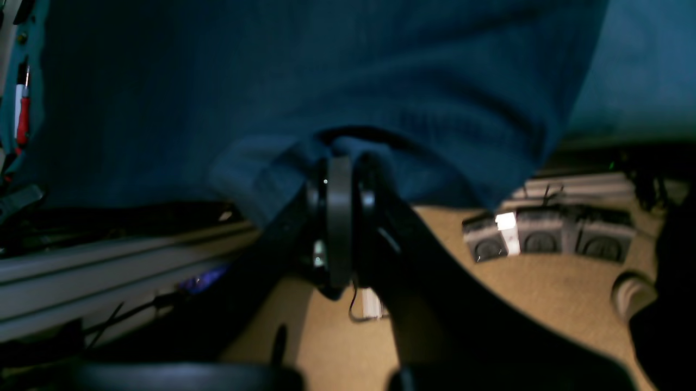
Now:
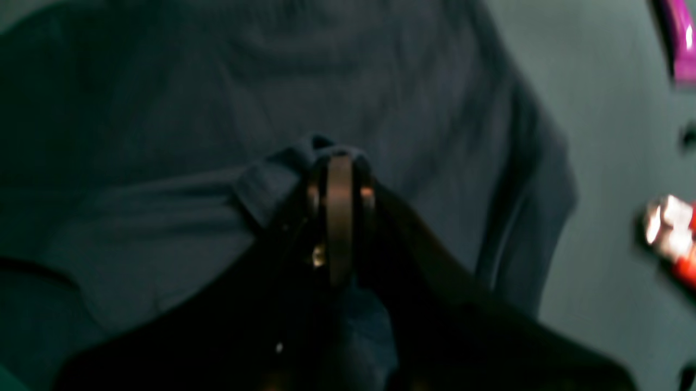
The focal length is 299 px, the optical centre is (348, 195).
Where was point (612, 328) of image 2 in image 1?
out of view
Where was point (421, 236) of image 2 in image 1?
on the gripper
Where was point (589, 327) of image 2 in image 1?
out of view
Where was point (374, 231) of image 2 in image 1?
on the gripper
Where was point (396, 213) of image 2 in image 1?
on the gripper
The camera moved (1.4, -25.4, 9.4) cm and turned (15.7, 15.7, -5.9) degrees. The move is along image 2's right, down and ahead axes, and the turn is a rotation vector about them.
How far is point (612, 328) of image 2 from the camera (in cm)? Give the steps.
In image 1: out of view, so can't triangulate
Depth by eye: about 12.9 cm
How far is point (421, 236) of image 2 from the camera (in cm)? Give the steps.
In image 1: it moves with the camera, so can't triangulate
Depth by eye: about 7.6 cm
